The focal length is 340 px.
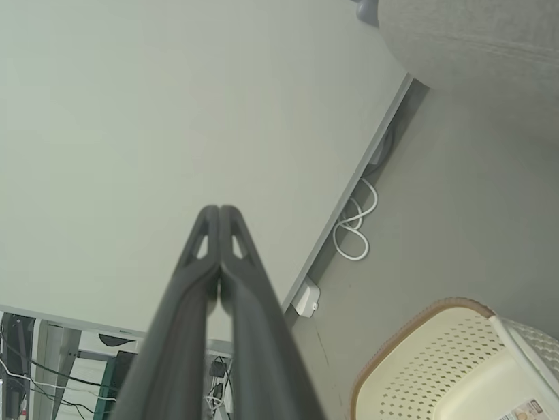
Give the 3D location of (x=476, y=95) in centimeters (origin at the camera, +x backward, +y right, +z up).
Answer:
(-30.9, 16.7, 9.9)

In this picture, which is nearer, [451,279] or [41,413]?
[451,279]

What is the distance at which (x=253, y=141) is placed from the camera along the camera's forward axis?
2.415 feet

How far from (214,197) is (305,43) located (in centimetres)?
37.9

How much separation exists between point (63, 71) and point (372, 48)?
2.016 feet

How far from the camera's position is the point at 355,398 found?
21.43 inches

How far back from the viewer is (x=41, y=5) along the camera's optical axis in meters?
0.512

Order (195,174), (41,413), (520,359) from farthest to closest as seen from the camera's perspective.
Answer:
1. (41,413)
2. (195,174)
3. (520,359)

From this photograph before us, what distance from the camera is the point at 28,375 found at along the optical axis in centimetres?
93.9

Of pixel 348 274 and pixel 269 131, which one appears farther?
pixel 348 274

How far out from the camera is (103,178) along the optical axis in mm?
697

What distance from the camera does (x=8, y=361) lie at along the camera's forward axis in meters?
0.921

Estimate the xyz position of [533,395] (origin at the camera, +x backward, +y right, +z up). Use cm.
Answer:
(-46.6, 31.7, -23.3)

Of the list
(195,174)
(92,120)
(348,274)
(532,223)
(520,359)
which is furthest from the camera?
(348,274)

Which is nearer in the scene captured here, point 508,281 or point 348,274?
point 508,281

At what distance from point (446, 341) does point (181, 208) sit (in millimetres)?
569

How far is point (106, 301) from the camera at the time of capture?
868mm

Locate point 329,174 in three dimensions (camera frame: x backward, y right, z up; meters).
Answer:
(-0.821, 0.116, 0.086)

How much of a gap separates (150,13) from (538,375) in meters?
0.723

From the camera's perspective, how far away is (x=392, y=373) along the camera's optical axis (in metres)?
0.535

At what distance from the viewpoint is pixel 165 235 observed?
0.805m

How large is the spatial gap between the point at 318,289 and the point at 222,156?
19.68 inches

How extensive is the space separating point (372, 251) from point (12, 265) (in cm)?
89.7
